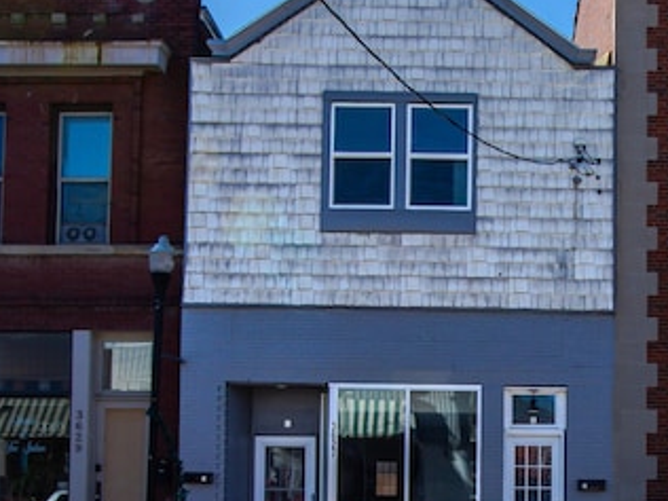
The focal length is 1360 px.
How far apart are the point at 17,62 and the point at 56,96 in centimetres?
73

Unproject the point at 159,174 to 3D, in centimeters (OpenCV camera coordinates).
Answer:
(-249, -109, 1970)

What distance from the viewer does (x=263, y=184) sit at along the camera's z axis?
19333 millimetres

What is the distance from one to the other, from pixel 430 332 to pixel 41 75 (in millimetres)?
6692

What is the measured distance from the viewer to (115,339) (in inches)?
782

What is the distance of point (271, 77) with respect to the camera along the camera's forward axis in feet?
63.8

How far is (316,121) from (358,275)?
2.27 meters

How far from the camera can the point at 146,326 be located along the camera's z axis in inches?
766

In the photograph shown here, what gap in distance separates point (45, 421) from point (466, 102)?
758cm

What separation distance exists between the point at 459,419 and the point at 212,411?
347cm

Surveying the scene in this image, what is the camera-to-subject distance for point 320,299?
1915 centimetres

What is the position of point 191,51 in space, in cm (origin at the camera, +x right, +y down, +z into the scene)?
(-206, -288, 1993)

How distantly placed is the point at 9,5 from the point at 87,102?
1.82 m

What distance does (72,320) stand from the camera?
19.6 metres

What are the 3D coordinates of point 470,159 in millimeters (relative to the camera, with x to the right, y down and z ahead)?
(1932, -1288, 19275)

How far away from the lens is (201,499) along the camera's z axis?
1899 centimetres

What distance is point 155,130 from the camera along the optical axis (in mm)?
19826

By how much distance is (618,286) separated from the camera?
19.1 meters
